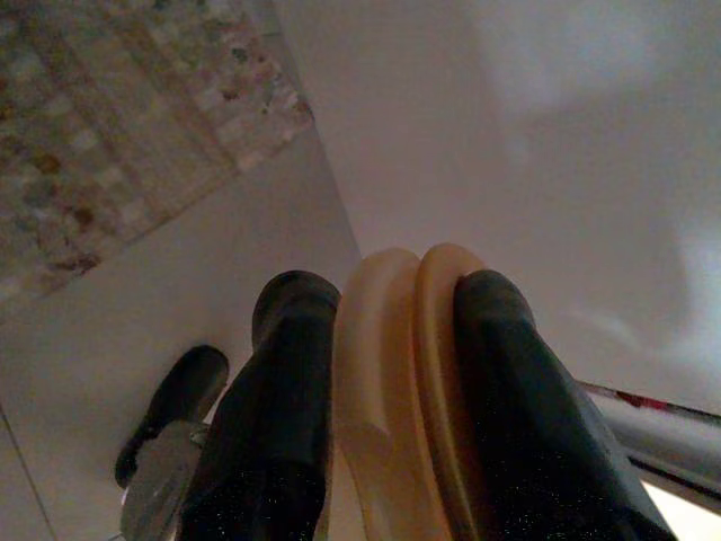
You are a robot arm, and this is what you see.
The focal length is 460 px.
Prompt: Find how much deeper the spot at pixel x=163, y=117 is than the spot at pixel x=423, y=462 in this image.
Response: 513 mm

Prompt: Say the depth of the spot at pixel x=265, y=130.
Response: 614 mm

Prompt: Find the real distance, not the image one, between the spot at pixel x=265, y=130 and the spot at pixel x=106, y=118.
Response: 190 mm

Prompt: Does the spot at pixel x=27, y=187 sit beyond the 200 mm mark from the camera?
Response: yes

